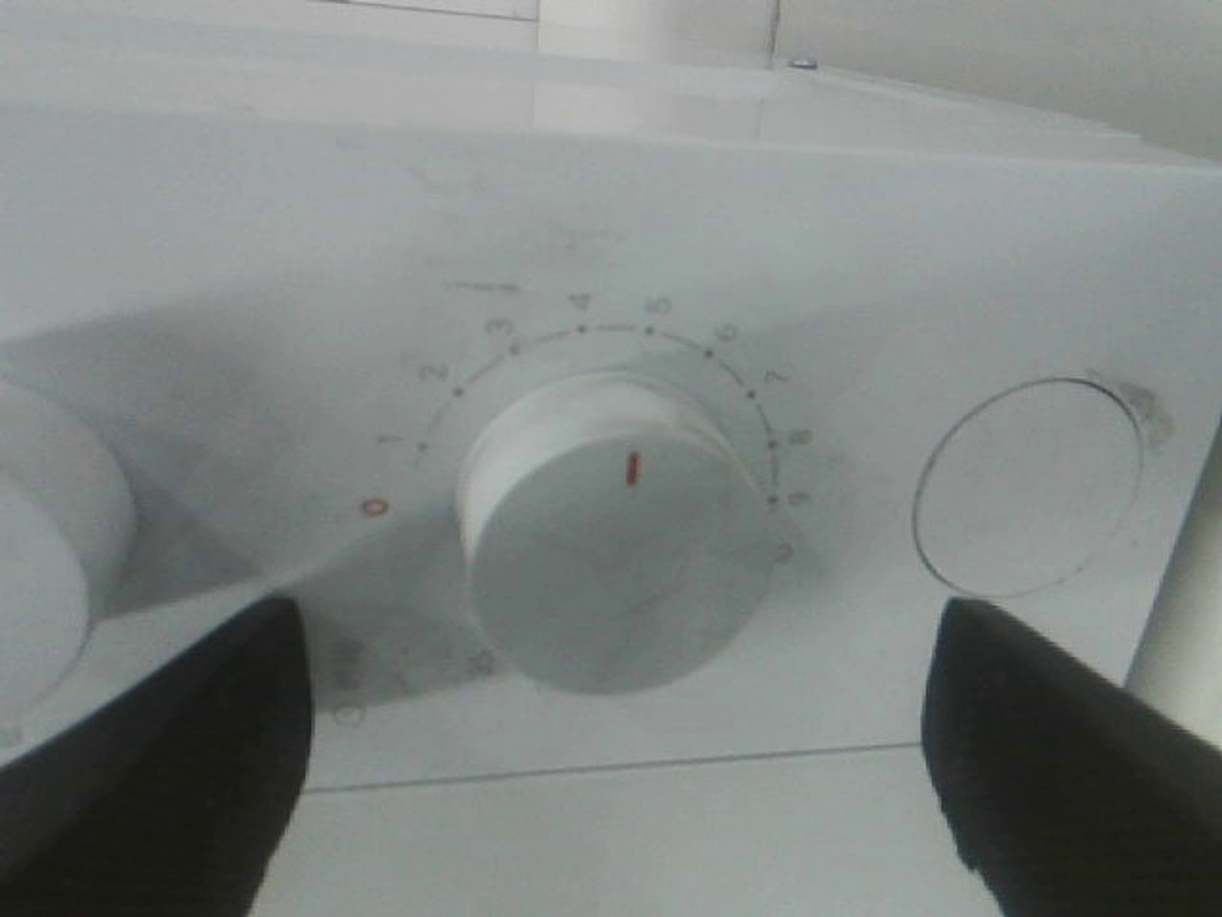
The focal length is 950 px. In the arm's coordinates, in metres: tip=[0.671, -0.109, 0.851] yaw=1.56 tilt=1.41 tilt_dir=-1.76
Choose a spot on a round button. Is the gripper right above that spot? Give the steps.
Round button: at (1032, 488)
Spot straight below the gripper: (613, 669)
Gap right in the image: about -0.009 m (as if seen from straight overhead; perspective puts the point's pixel right of the landing spot)
Gap up in the image: about 0.019 m
Image right, in the arm's axes = (cos(yaw), sin(yaw)) = (cos(1.56), sin(1.56)) = (0.011, 1.000)
Image up, in the arm's axes = (-sin(yaw), cos(yaw)) = (-1.000, 0.011)
Move = gap right * image right + gap up * image up = -0.009 * (0.011, 1.000) + 0.019 * (-1.000, 0.011) = (-0.019, -0.009) m
Goal = tip + move = (0.671, -0.109) + (-0.019, -0.009) = (0.652, -0.118) m
Length of the move = sqrt((-0.019)^2 + (-0.009)^2) = 0.021 m
Lined up (within 0.02 m)? 0.021 >= 0.02, so no
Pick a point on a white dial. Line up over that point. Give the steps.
White dial: at (608, 554)
Spot straight below the gripper: (613, 669)
Gap right in the image: about 0.009 m
Gap up in the image: about 0.018 m
Image right, in the arm's axes = (cos(yaw), sin(yaw)) = (cos(1.56), sin(1.56)) = (0.011, 1.000)
Image up, in the arm's axes = (-sin(yaw), cos(yaw)) = (-1.000, 0.011)
Move = gap right * image right + gap up * image up = 0.009 * (0.011, 1.000) + 0.018 * (-1.000, 0.011) = (-0.018, 0.009) m
Goal = tip + move = (0.671, -0.109) + (-0.018, 0.009) = (0.653, -0.100) m
Length of the move = sqrt((-0.018)^2 + 0.009^2) = 0.02012 m
Already lined up (within 0.02 m)? 0.02012 >= 0.02, so no
